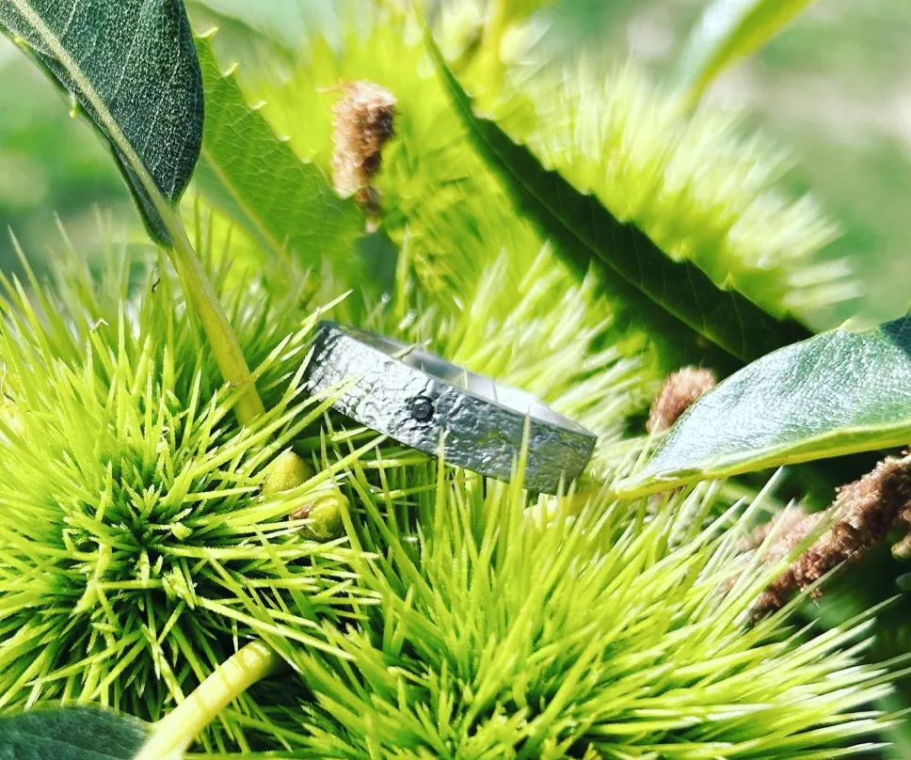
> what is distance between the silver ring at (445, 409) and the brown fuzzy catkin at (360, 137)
37 mm
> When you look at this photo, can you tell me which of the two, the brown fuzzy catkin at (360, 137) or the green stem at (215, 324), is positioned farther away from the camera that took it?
the brown fuzzy catkin
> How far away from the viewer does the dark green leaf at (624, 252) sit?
123 mm
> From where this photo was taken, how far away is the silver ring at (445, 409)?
108 mm
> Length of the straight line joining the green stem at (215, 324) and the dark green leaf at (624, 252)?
35 mm
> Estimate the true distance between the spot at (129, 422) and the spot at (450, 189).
49 mm
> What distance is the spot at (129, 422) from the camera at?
107 mm
